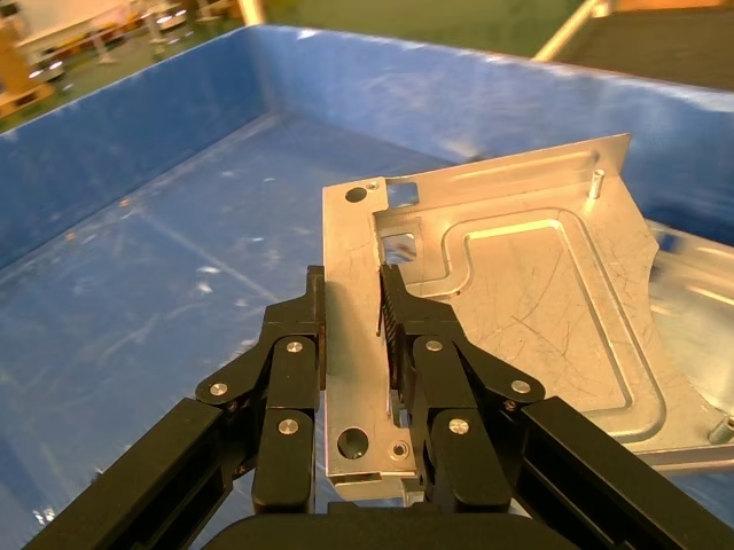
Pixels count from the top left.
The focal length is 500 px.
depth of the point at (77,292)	347 millimetres
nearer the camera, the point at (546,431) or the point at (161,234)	The point at (546,431)
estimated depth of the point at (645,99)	315 millimetres
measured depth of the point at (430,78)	400 millimetres
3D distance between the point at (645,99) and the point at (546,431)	289 millimetres
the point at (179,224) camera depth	395 millimetres
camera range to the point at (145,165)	437 millimetres
